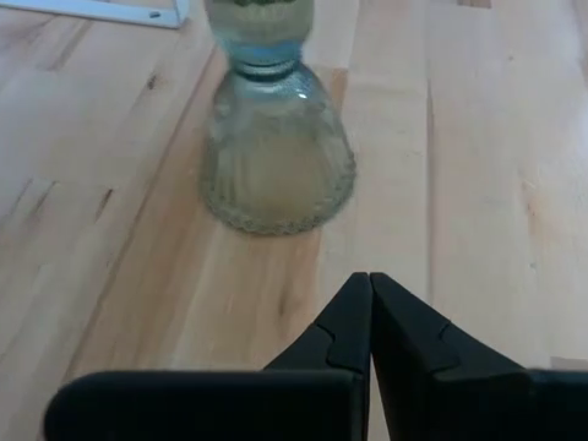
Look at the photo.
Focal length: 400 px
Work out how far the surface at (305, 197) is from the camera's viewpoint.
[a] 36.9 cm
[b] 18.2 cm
[b]
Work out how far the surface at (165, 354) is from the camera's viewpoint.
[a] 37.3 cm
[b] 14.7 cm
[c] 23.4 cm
[b]
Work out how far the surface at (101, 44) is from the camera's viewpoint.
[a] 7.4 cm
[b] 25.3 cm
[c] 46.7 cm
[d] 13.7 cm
[b]
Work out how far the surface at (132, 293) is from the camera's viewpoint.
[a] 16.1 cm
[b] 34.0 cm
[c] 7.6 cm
[a]
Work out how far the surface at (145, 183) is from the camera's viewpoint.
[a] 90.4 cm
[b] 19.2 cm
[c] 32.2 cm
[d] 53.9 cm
[b]
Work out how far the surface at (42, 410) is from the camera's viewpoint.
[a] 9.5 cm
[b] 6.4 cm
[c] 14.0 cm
[c]
